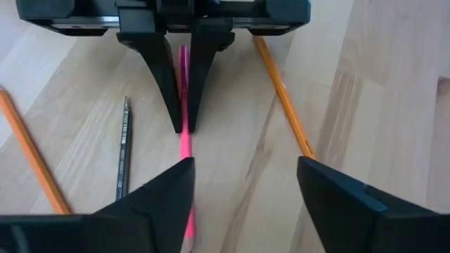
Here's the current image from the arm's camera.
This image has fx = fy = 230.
To keep the orange pencil at (49, 186) in the shot while discarding one half, right or left, which half goes?
Answer: right
Splitting the image down the middle and listing items per half, on which half's list, left or right, does the orange pencil at (49, 186) appear?
Answer: left
Gripper's leading side when heading for the pink pencil at (185, 138), camera view: left or right?
Answer: left
